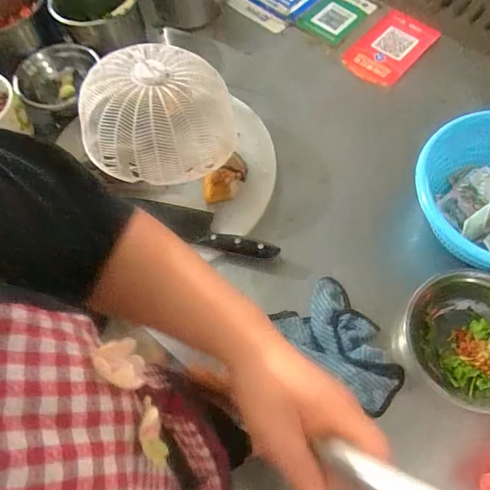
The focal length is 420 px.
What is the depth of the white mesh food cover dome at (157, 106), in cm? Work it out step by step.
Opposite edges: (78, 114), (233, 114)
Real size: about 24.2 cm
Apparent size = 233 - 78 = 155 px
Depth = focal length * real size / apparent size = 420 * 24.2 / 155 = 65.6 cm
